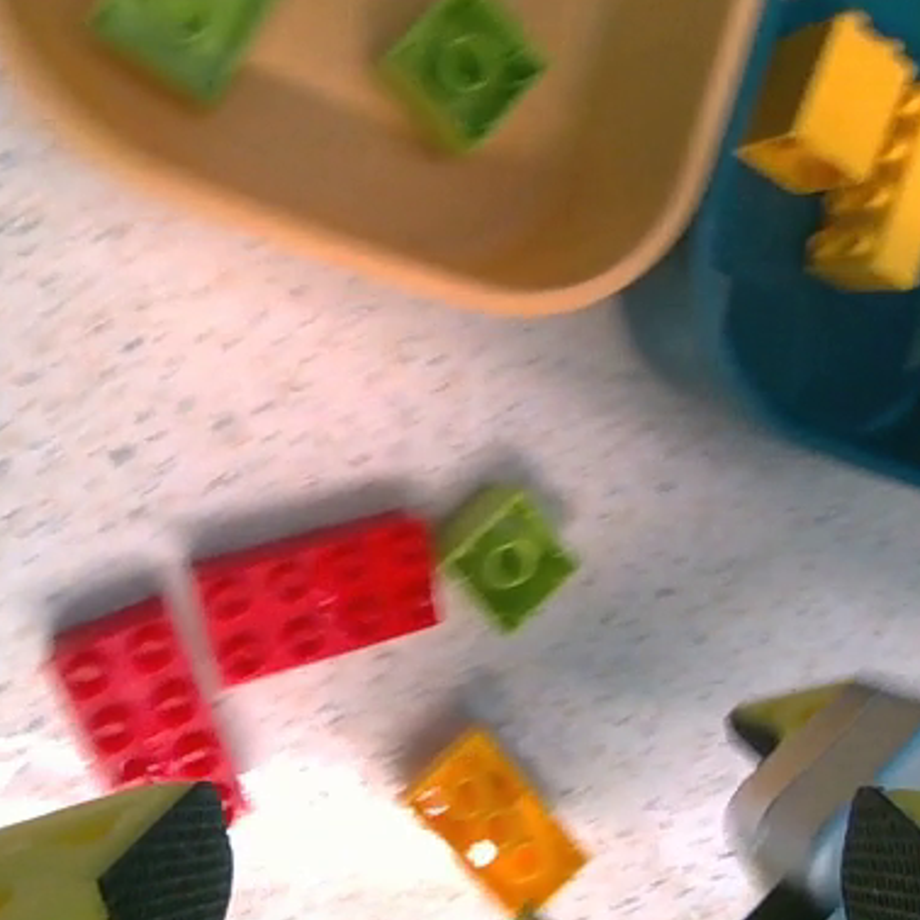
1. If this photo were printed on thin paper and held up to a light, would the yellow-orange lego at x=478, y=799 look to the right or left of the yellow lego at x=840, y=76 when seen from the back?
right
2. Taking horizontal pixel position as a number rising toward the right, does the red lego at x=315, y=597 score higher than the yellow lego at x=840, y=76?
no
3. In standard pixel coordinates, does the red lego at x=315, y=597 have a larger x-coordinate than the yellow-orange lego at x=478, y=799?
no
